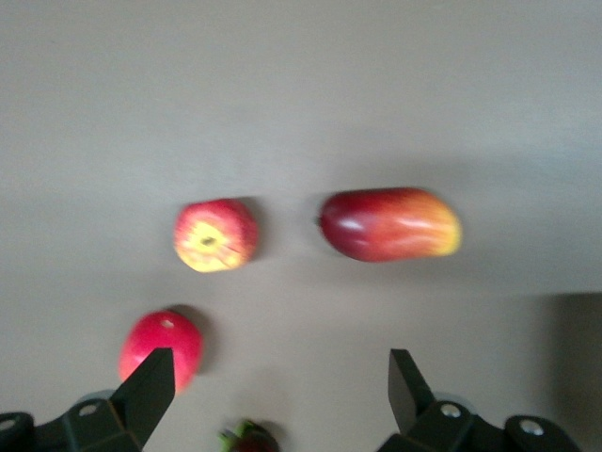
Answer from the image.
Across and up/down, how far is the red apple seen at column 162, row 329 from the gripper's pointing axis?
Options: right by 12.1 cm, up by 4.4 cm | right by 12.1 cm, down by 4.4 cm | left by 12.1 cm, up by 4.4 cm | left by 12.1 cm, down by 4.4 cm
left by 12.1 cm, down by 4.4 cm

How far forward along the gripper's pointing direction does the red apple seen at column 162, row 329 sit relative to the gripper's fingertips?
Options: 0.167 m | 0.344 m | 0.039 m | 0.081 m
0.167 m

